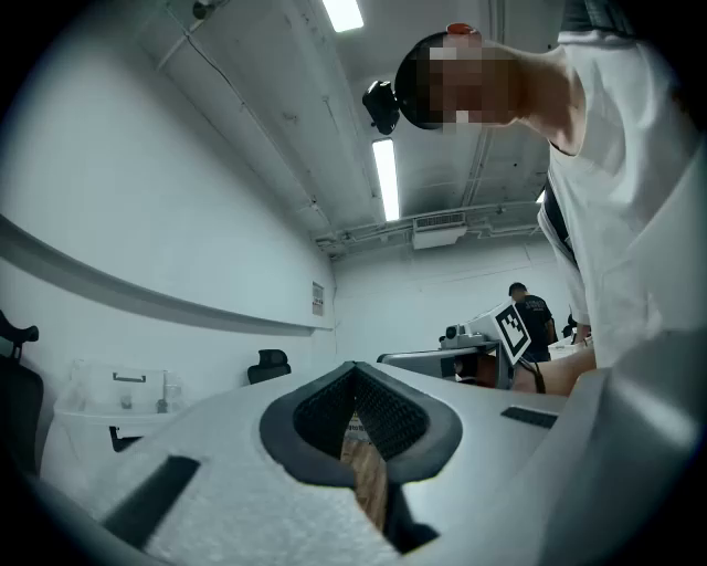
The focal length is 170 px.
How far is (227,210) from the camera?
4.146 feet

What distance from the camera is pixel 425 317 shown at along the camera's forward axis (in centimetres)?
274.0

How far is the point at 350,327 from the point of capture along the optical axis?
10.031 ft

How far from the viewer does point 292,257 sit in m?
2.211

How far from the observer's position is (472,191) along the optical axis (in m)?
2.117

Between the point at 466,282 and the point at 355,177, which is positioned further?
the point at 466,282

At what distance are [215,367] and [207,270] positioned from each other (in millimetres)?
798

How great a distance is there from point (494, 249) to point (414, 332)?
2291mm

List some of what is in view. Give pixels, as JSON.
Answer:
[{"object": "basket", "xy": [111, 404]}]

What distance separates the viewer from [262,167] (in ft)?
5.199

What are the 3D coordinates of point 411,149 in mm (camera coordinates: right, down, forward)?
(756, -1661, 1691)

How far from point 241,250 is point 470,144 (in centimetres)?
297.5

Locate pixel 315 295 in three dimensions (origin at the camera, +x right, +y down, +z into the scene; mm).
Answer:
(-566, 196, 2668)

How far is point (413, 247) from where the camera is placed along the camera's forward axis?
305.2 cm

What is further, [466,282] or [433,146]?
[466,282]

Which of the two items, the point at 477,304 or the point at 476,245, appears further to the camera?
the point at 476,245

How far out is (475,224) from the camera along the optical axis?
2464 mm

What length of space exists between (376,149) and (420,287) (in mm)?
2326
